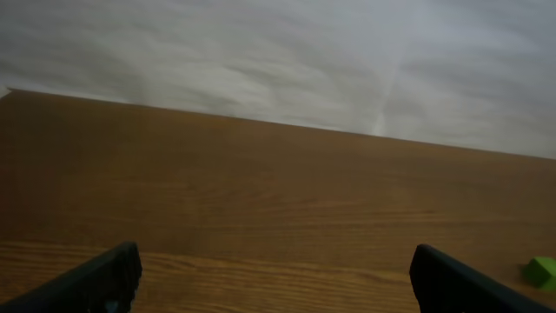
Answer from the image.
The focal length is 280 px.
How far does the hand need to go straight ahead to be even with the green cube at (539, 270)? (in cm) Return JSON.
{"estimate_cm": 18.5}
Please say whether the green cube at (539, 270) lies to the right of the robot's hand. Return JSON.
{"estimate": true}
